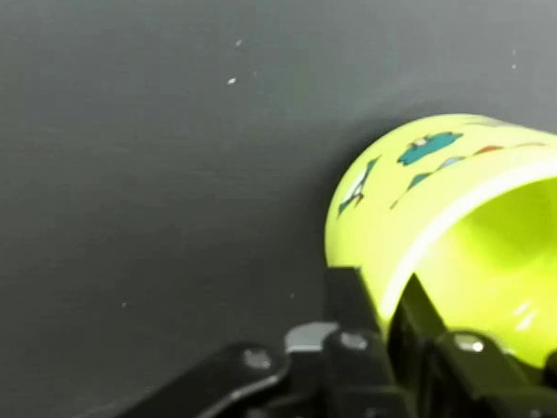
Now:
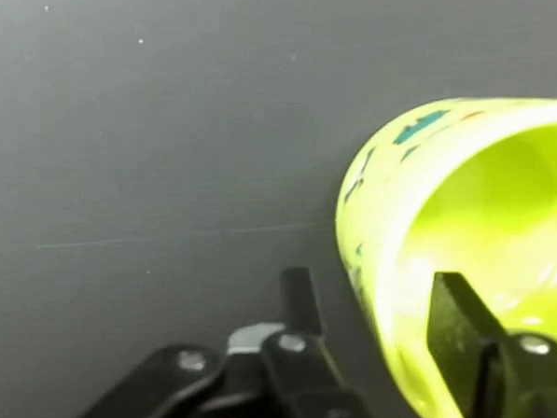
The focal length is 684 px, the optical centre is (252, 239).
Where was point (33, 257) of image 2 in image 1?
out of view
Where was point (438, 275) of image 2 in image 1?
moved
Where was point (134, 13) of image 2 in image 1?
out of view
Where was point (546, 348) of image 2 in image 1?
on the gripper
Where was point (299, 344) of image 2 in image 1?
on the gripper
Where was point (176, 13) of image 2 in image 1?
out of view
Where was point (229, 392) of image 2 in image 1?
on the gripper
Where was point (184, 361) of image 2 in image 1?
on the gripper
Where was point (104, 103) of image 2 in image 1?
out of view
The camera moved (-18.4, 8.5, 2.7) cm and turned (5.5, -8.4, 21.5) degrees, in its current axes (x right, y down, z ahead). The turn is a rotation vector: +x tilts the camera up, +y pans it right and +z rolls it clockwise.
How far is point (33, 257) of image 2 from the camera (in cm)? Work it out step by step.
Same point in image 1: out of view, so can't triangulate
Depth ~ 25.2 cm
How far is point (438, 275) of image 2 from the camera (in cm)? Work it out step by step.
Same point in image 1: it moved, so can't triangulate
Depth ~ 16.3 cm
